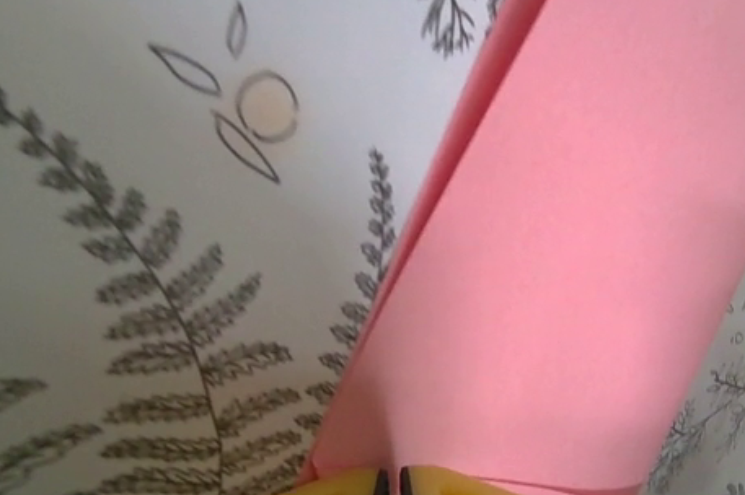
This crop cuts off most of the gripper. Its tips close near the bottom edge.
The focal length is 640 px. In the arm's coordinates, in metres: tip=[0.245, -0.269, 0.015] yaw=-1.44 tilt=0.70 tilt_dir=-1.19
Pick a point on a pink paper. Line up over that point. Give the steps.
Pink paper: pixel (532, 349)
Going straight down, the gripper lands at: (392, 492)
Error right in the picture ≈ 0.032 m
Error up in the picture ≈ 0.013 m
Picture right, in the arm's axes = (cos(yaw), sin(yaw)) = (cos(-1.44), sin(-1.44)) = (0.130, -0.991)
Picture up, in the arm's axes = (-sin(yaw), cos(yaw)) = (0.991, 0.130)
Move = error right · picture right + error up · picture up = 0.032 · (0.130, -0.991) + 0.013 · (0.991, 0.130) = (0.017, -0.030) m
Goal = tip + move = (0.245, -0.269) + (0.017, -0.030) = (0.262, -0.299) m
Distance to move = √(0.017² + (-0.030)²) = 0.034 m
Lined up already (within 0.02 m)? 0.034 ≥ 0.02, so no
